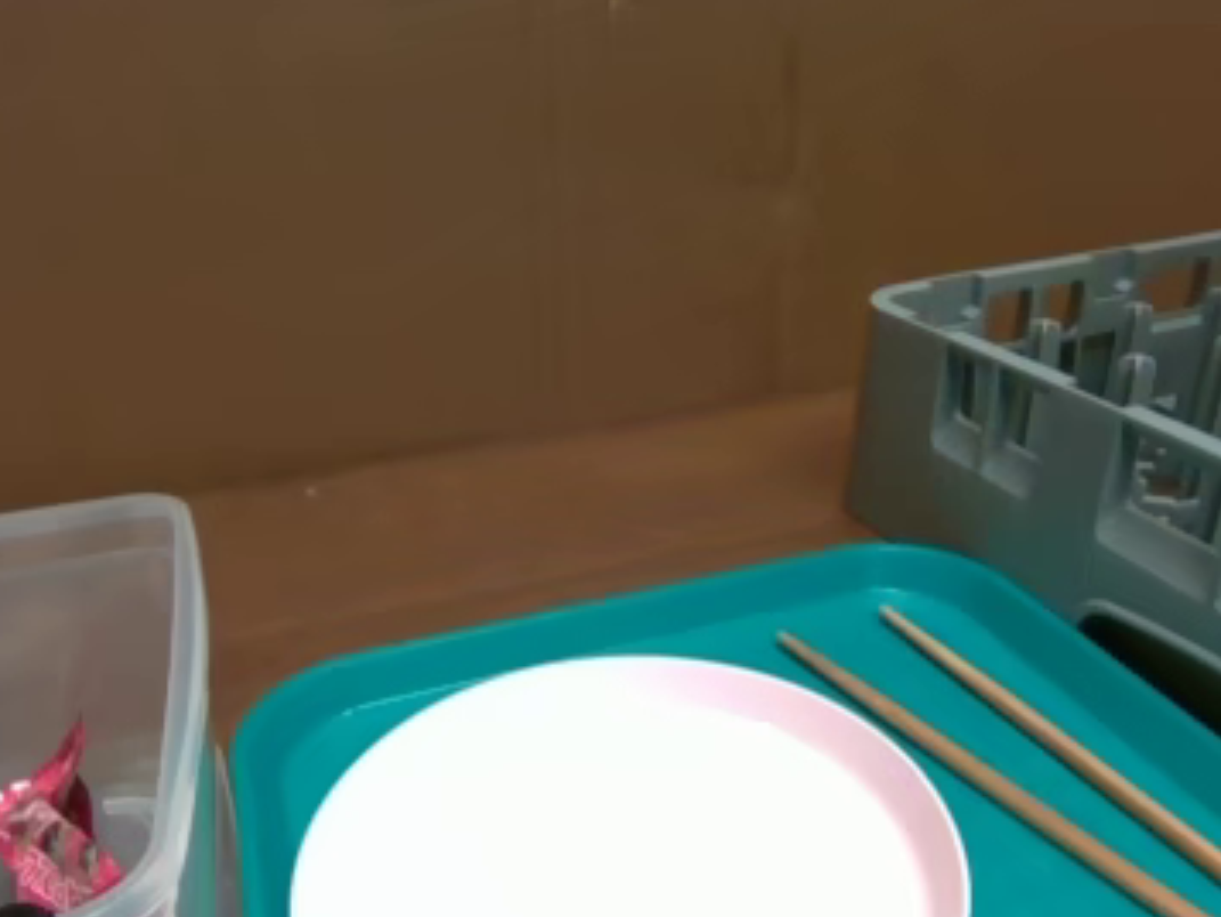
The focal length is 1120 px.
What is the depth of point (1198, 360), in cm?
57.6
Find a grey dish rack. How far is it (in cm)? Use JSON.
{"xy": [1147, 415], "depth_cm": 37.4}
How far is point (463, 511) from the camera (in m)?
0.557
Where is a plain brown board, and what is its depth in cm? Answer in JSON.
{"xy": [1, 230], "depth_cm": 50.8}
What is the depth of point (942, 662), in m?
0.413
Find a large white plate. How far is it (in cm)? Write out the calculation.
Position in the image: (631, 877)
Endpoints: (292, 911), (966, 911)
Apparent span = 966 - 292 = 674 px
Real span ≈ 17.8 cm
Distance from the camera = focal length · real span / apparent span = 1120 · 17.8 / 674 = 29.6 cm
